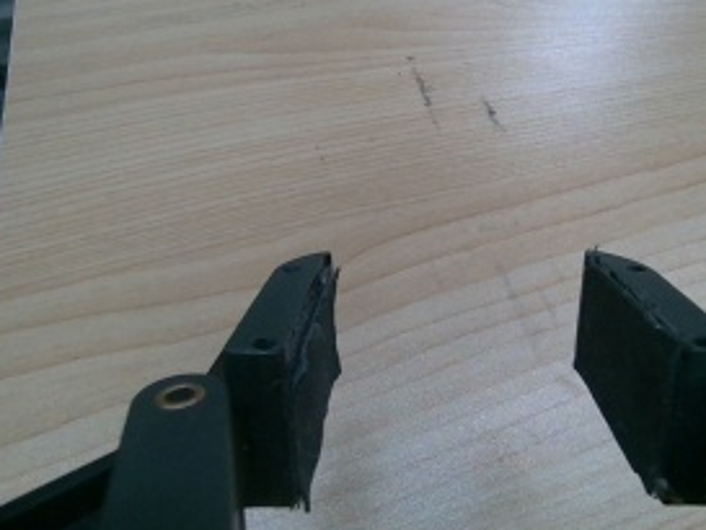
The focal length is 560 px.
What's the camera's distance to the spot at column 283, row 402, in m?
Roughly 0.074 m.
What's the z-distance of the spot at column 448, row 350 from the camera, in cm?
Roughly 15.4 cm.
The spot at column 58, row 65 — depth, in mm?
Roughly 229 mm.
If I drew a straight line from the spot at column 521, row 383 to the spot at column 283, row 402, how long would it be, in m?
Roughly 0.092 m.
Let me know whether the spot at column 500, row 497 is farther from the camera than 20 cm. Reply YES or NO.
NO.
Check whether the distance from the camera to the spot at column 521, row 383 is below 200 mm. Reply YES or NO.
YES.
